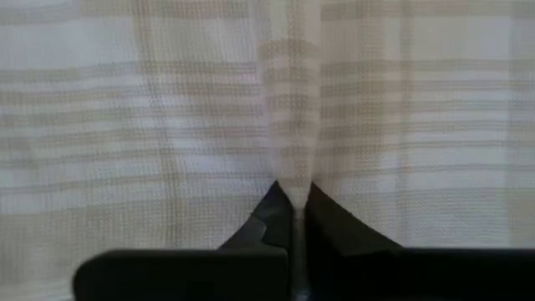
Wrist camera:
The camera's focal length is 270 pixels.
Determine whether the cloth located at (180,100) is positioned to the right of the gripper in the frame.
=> no
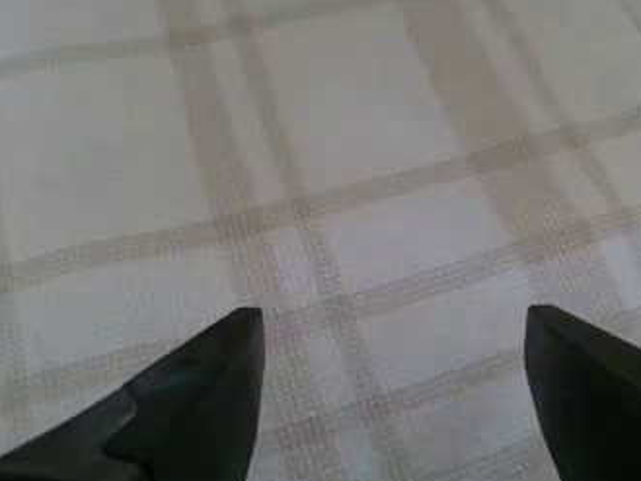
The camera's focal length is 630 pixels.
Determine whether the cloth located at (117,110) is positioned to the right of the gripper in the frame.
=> no
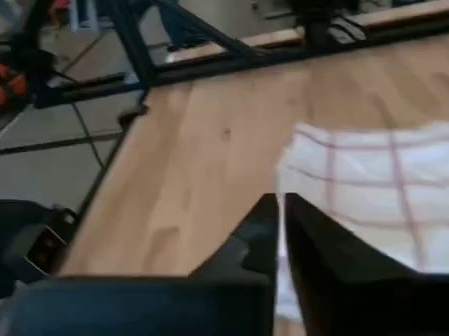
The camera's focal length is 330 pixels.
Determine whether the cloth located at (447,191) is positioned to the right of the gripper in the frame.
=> yes
